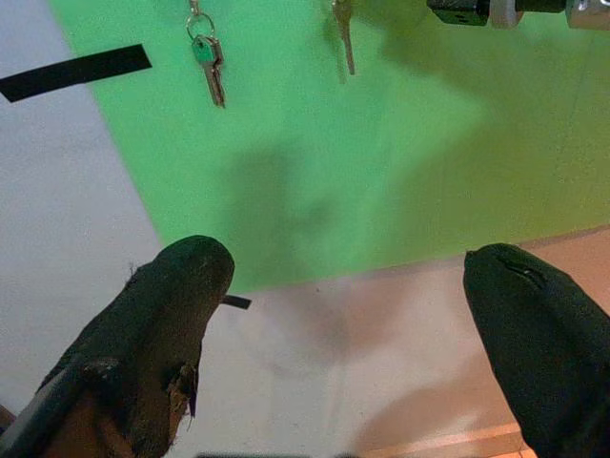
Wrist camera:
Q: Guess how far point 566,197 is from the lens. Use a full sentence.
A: Along the camera's viewing axis, point 566,197 is 40.8 cm out.
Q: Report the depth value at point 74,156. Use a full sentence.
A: From the viewpoint of this photo, point 74,156 is 32.0 cm away.
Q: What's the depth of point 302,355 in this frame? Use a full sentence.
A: Looking through the camera, point 302,355 is about 52.5 cm away.
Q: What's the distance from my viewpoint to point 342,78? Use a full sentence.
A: The depth of point 342,78 is 30.6 cm.
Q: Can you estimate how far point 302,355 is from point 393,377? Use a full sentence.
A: The vector from point 393,377 to point 302,355 has a length of 16.2 cm.
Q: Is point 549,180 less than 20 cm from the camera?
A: no
